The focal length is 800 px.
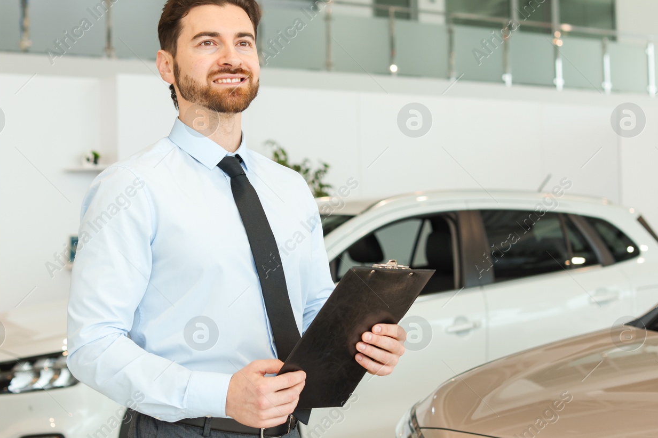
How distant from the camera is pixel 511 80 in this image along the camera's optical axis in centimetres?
910

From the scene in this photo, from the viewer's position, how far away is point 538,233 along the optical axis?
343cm

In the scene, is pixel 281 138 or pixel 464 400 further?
pixel 281 138

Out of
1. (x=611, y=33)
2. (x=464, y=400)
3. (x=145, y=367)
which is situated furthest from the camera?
(x=611, y=33)

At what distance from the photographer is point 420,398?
3023 mm

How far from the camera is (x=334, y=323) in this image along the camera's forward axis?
120 cm

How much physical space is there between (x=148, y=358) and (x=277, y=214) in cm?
39

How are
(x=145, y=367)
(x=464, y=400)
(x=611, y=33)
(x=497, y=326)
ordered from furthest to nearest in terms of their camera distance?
(x=611, y=33) → (x=497, y=326) → (x=464, y=400) → (x=145, y=367)

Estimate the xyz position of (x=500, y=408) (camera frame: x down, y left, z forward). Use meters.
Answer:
(0.40, -0.36, 1.71)

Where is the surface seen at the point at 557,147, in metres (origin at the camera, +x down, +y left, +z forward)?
(-0.68, -2.17, 7.67)

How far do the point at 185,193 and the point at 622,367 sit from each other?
1069 millimetres

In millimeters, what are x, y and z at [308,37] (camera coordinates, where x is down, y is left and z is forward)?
(-1807, 208, 7989)

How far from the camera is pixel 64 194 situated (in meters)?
5.56

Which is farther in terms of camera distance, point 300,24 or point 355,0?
point 355,0

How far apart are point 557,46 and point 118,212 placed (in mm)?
8956

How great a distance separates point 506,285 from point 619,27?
11032 mm

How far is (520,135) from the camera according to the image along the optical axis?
7.41 meters

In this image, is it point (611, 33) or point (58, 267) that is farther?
point (611, 33)

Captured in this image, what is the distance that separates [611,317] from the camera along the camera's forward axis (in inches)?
133

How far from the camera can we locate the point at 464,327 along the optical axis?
121 inches

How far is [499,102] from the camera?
7355 millimetres

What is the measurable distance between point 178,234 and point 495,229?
2.27m

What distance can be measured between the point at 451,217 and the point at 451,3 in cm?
896
